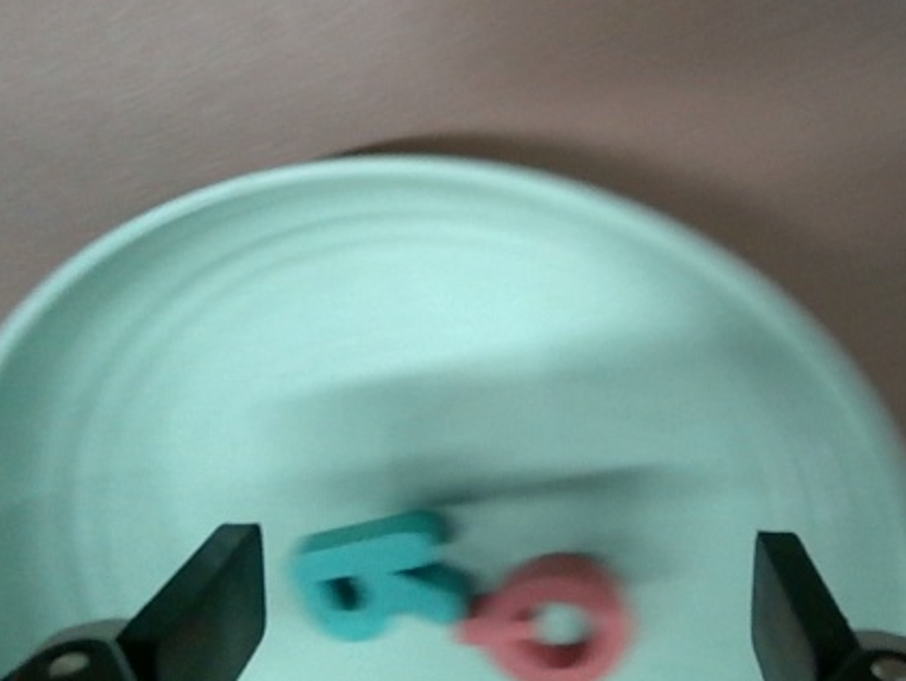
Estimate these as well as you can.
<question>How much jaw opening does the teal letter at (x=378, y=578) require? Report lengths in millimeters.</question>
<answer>The teal letter at (x=378, y=578): about 23 millimeters.</answer>
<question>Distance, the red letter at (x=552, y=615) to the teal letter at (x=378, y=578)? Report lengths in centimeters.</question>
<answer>I get 4.1 centimeters.</answer>
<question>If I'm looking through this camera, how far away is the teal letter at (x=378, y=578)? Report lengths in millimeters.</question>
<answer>Its depth is about 183 millimeters.</answer>
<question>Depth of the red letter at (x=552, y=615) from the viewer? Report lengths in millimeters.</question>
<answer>192 millimeters, roughly.</answer>
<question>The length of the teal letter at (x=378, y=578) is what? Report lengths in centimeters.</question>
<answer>About 3.2 centimeters.</answer>
